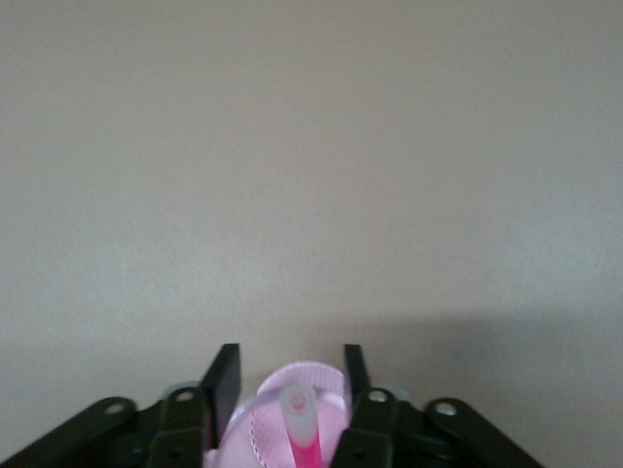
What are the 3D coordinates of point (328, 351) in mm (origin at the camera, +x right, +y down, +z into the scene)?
(10, 81, 269)

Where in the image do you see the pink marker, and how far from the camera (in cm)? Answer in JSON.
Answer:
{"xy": [304, 435], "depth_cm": 14.8}

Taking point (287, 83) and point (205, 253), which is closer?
point (205, 253)

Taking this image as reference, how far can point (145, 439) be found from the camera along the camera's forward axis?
10.4 centimetres

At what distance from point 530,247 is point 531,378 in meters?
0.093

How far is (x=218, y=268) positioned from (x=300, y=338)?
80mm

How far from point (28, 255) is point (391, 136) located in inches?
11.78

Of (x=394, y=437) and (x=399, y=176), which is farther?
(x=399, y=176)

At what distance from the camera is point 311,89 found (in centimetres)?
30.9

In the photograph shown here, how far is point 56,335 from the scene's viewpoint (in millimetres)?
279

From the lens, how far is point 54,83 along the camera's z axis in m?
0.320

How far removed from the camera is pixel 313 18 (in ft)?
1.053

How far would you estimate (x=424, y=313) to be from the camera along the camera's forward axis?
0.271m

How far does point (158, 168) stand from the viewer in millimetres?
301

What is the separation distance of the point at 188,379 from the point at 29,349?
0.123 meters

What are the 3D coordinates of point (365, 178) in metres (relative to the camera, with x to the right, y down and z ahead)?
(0.040, -0.046, 0.292)

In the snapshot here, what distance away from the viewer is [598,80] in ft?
0.982

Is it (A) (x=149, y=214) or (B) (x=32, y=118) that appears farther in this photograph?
(B) (x=32, y=118)
